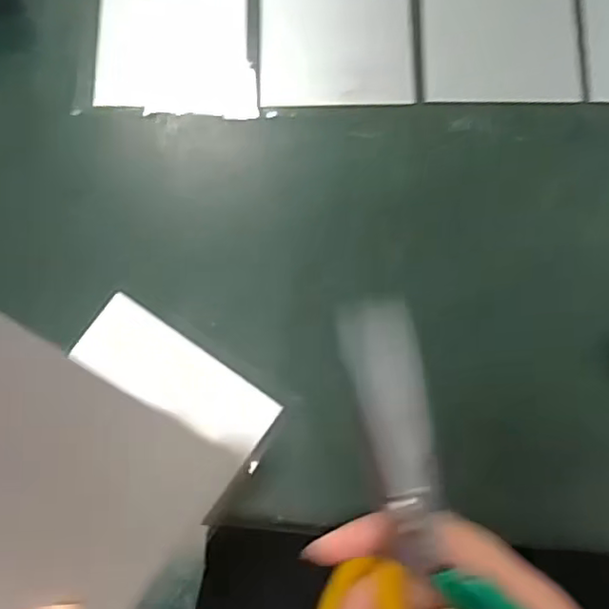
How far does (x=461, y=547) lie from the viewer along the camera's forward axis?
0.230m

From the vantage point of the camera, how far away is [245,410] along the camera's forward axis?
0.956 feet

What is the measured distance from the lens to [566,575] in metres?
0.421

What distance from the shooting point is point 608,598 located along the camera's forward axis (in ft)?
1.349

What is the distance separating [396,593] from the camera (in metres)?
0.234

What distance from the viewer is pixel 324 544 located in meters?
0.224

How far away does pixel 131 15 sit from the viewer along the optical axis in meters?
0.345
